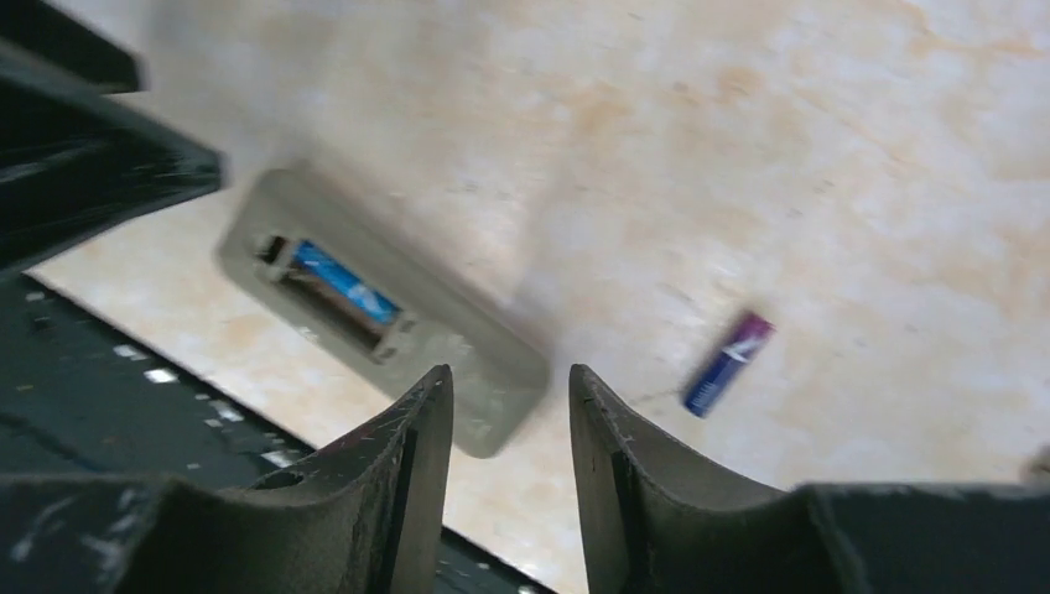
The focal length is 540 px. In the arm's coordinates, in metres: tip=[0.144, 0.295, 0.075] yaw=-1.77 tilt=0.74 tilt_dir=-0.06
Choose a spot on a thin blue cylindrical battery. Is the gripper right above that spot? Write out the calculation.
Thin blue cylindrical battery: at (753, 333)
Going straight down, the gripper lands at: (533, 332)
Gap right in the picture ≈ 0.081 m
Gap up in the picture ≈ 0.003 m
Picture right, in the arm's axes = (cos(yaw), sin(yaw)) = (cos(-1.77), sin(-1.77)) = (-0.198, -0.980)
Picture up, in the arm's axes = (-sin(yaw), cos(yaw)) = (0.980, -0.198)
Move = gap right × picture right + gap up × picture up = 0.081 × (-0.198, -0.980) + 0.003 × (0.980, -0.198) = (-0.013, -0.080) m
Goal = tip + move = (0.144, 0.295) + (-0.013, -0.080) = (0.131, 0.215) m
Distance to move = √((-0.013)² + (-0.080)²) = 0.081 m
Lined up (within 0.02 m)? 0.081 ≥ 0.02, so no
